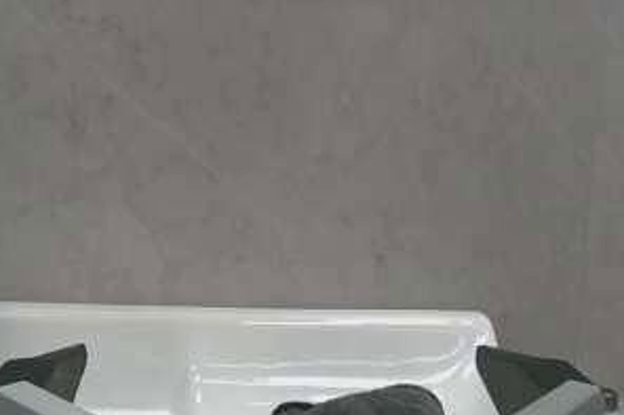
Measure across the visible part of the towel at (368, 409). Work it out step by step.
True span ≈ 10.6 cm
Edge pixels: (277, 409), (443, 409)
Span in the image = 443 - 277 = 166 px
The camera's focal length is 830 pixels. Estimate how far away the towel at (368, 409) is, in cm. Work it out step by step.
Distance from the camera = focal length · true span / span in the image = 830 · 10.6 / 166 = 53.0 cm
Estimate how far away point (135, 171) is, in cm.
58.4
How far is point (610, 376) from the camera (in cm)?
63.9
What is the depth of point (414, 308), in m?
0.62
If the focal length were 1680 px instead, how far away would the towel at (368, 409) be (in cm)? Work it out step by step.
Distance from the camera = focal length · true span / span in the image = 1680 · 10.6 / 166 = 107.3 cm
